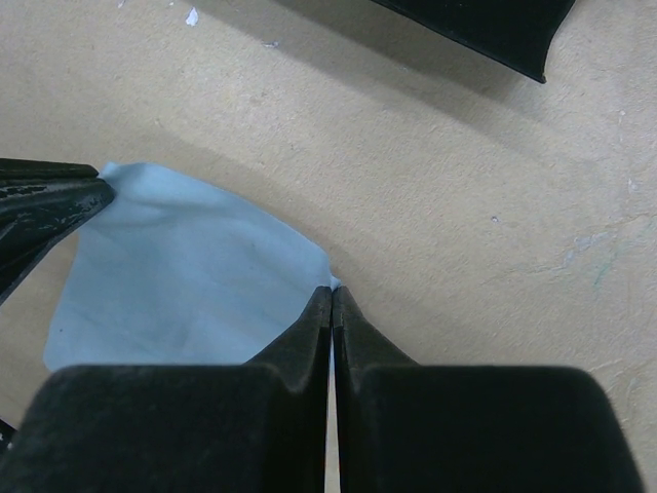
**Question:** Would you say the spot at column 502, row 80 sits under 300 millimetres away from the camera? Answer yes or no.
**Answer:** Yes

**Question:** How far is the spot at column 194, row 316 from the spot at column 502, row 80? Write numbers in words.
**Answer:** One hundred sixty-seven millimetres

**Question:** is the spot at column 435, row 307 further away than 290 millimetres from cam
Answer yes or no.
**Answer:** No

